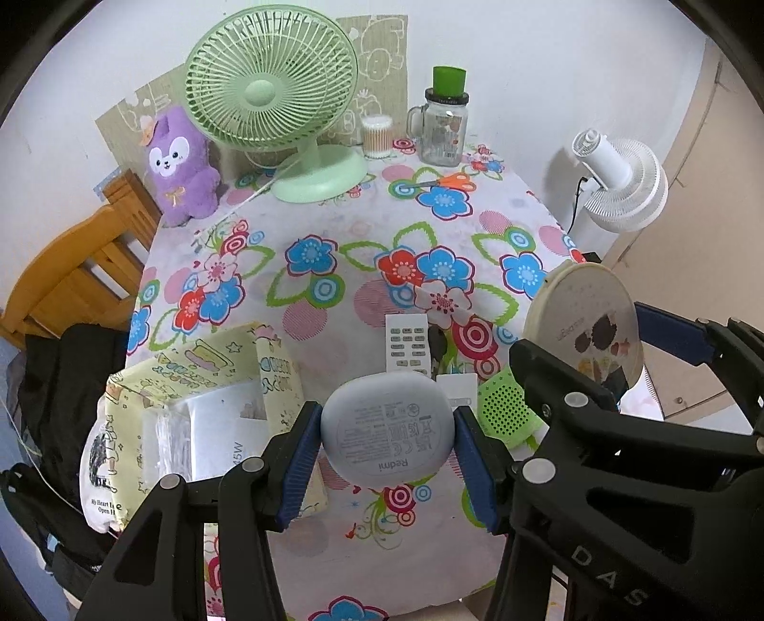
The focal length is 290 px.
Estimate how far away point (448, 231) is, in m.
0.386
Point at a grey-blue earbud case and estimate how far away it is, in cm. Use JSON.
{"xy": [388, 430], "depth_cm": 10.4}
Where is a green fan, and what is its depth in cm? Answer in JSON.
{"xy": [272, 96], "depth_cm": 22.7}
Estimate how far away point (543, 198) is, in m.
0.778
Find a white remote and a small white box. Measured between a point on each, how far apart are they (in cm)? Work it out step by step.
White remote: pixel (407, 342), depth ≈ 29.4 cm
Small white box: pixel (457, 386), depth ≈ 26.2 cm
Difference across the image ≈ 5.9 cm
Depth difference = 29.4 − 26.2 = 3.2 cm
Distance = √(difference across the image² + depth difference²) = √(5.9² + 3.2²) = 6.7 cm
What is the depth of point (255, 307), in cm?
34.3
